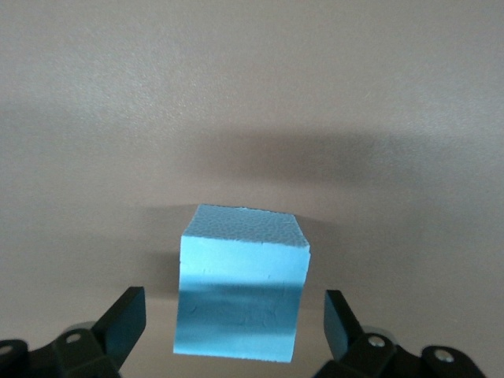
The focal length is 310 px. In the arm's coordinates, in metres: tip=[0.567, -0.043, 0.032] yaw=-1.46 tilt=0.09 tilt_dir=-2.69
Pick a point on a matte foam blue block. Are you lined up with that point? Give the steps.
Matte foam blue block: at (240, 287)
Going straight down, the gripper lands at: (235, 307)
Error right in the image ≈ 0.004 m
Error up in the image ≈ 0.024 m
Image right, in the arm's axes = (cos(yaw), sin(yaw)) = (cos(-1.46), sin(-1.46)) = (0.111, -0.994)
Image up, in the arm's axes = (-sin(yaw), cos(yaw)) = (0.994, 0.111)
Move = error right × image right + error up × image up = 0.004 × (0.111, -0.994) + 0.024 × (0.994, 0.111) = (0.024, -0.001) m
New position = tip + move = (0.567, -0.043) + (0.024, -0.001) = (0.591, -0.044) m
Distance to move = √(0.024² + (-0.001)²) = 0.024 m
Lined up (within 0.02 m)? 0.024 ≥ 0.02, so no
